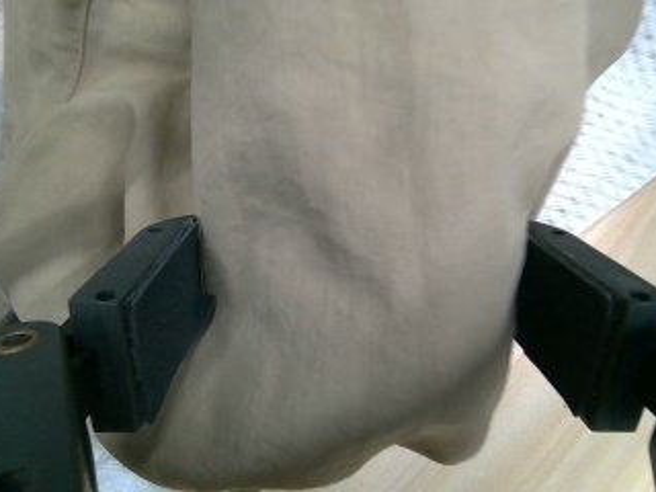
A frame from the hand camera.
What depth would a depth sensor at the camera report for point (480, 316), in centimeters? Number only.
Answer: 6.7
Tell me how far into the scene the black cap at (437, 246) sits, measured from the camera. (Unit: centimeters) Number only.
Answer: black cap not found
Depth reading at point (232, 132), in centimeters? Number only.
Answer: 7.6
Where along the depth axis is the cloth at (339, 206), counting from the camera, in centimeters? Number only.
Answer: 6.8
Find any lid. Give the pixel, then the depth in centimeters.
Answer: can't see any lid
